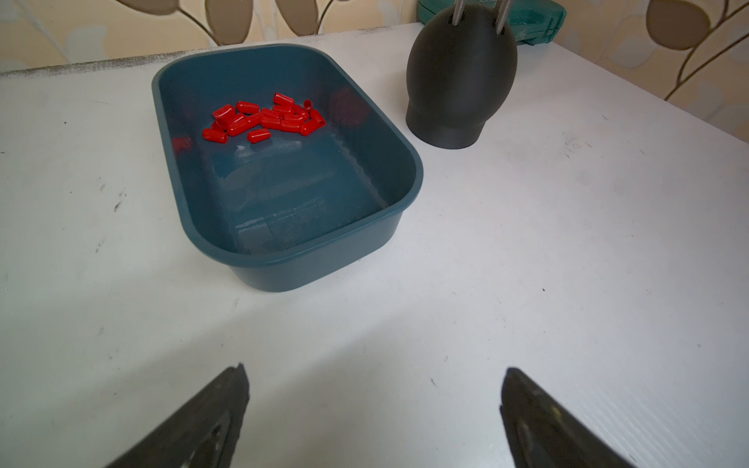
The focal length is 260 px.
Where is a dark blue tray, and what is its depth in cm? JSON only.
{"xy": [292, 203], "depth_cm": 24.6}
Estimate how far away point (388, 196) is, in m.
0.25
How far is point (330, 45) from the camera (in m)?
0.46
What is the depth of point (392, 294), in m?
0.21
